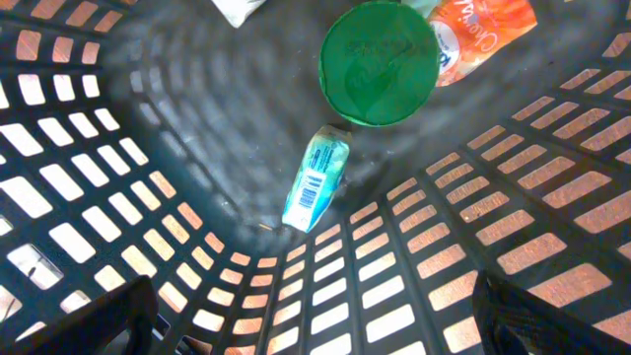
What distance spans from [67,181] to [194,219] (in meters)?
0.098

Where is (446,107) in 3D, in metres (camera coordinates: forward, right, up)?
(0.255, 0.104, 0.056)

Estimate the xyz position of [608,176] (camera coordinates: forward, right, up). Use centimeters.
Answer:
(14.7, 13.5, 0.1)

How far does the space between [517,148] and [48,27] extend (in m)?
0.308

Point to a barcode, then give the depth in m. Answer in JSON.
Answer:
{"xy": [315, 179], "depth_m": 0.227}

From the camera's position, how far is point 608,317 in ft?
0.347

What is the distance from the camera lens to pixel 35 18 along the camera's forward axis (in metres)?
0.191

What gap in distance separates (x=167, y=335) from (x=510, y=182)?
0.231m

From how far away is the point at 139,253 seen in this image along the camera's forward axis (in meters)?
0.220

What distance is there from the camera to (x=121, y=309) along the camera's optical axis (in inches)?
3.08

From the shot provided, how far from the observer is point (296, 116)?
26.6cm

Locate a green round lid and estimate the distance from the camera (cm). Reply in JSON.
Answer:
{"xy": [380, 62], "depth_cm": 17.3}

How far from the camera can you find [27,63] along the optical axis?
0.664ft

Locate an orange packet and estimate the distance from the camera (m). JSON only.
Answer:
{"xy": [484, 29], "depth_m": 0.213}

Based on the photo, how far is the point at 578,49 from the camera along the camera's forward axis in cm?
22.9

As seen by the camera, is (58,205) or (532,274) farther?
(58,205)

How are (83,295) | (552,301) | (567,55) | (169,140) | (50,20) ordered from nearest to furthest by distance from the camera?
(552,301), (83,295), (50,20), (567,55), (169,140)

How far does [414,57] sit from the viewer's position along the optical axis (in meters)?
0.170

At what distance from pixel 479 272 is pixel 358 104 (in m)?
0.106

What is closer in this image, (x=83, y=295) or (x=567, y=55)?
(x=83, y=295)
